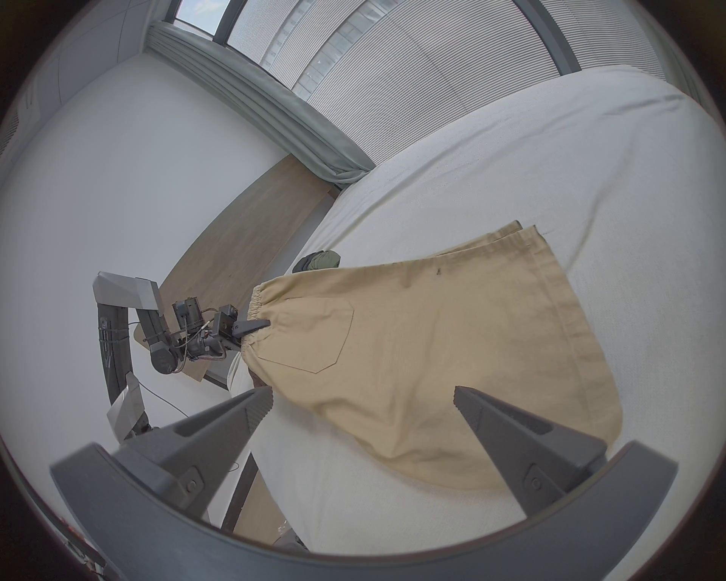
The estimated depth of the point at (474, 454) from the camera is 0.11 metres.
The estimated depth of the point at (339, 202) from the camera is 1.14 metres.
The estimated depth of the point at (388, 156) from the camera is 1.13 metres.
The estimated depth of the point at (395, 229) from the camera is 0.44 metres.
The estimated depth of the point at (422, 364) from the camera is 0.20 metres.
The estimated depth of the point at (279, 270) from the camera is 1.03 metres.
